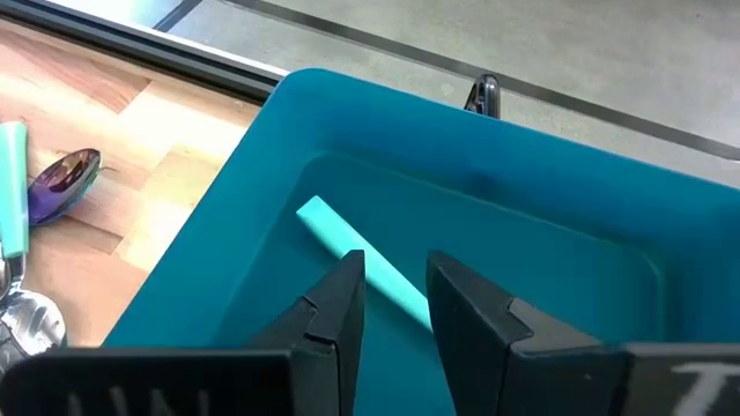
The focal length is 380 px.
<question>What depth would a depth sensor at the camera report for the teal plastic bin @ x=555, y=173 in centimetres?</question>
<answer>About 21.1cm.</answer>
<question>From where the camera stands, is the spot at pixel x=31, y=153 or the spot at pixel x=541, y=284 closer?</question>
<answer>Should be the spot at pixel x=541, y=284.</answer>
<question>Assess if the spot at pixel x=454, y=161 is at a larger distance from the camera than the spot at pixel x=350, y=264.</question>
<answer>Yep.</answer>
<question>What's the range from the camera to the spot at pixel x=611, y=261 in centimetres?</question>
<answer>It's roughly 22.9cm from the lens.</answer>
